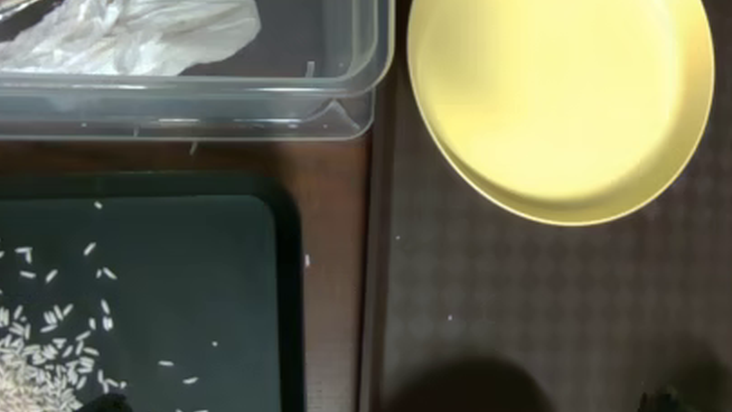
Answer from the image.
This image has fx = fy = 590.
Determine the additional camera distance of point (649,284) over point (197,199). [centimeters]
4.7 centimeters.
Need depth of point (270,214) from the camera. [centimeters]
30.6 centimeters.
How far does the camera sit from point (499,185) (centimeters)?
32.6 centimeters.
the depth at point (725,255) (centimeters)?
35.7 centimeters.
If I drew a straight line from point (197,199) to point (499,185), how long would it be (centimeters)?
16.2 centimeters.
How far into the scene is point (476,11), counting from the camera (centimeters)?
32.8 centimeters.
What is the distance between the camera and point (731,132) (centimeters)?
36.1 centimeters.
